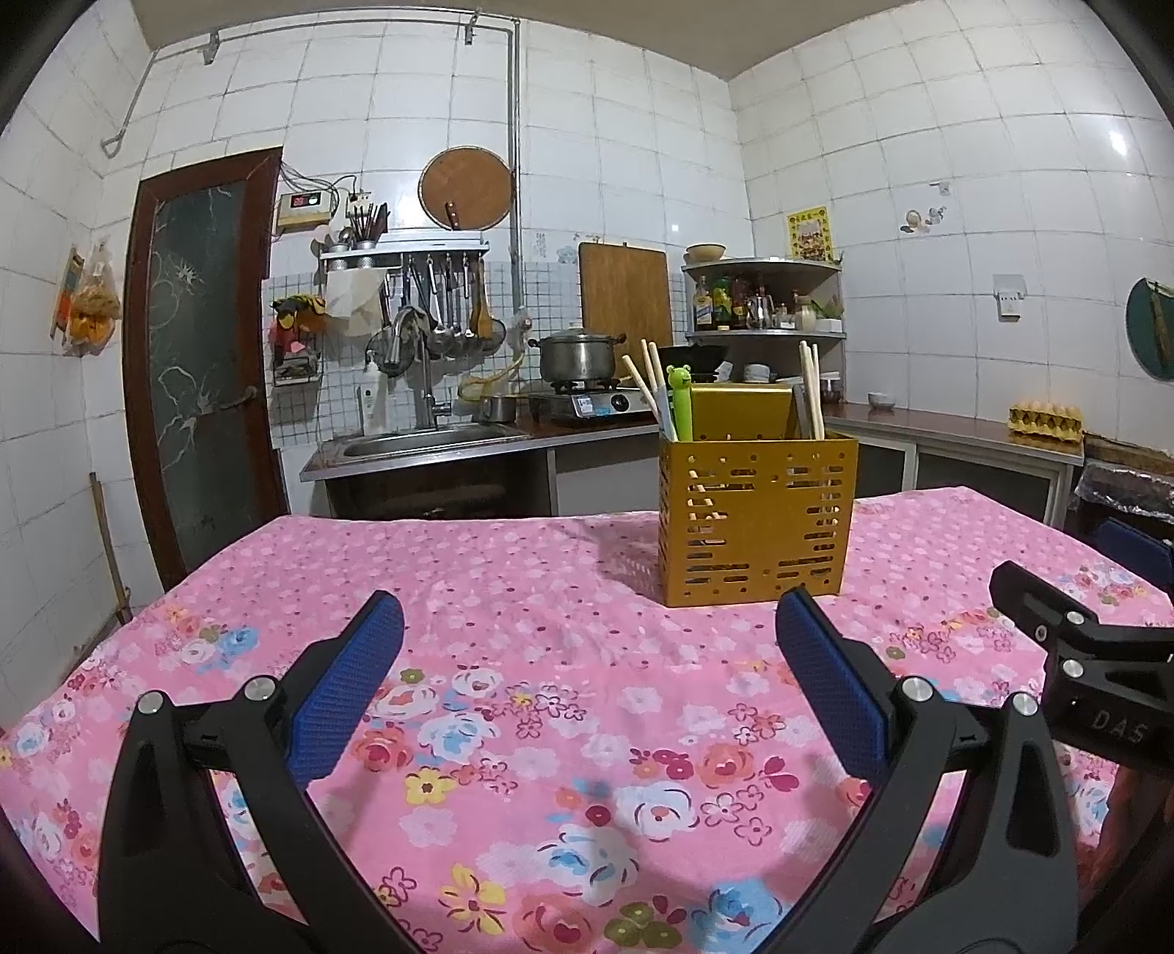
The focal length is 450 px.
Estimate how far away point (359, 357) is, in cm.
139.4
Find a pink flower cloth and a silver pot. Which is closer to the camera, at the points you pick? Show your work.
Pink flower cloth: at (564, 740), depth ≈ 20.6 cm
Silver pot: at (569, 356), depth ≈ 138.0 cm
Compare the depths: 20.6 < 138.0
Closer: pink flower cloth
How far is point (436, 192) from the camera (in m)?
1.380
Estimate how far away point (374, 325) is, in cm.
131.4
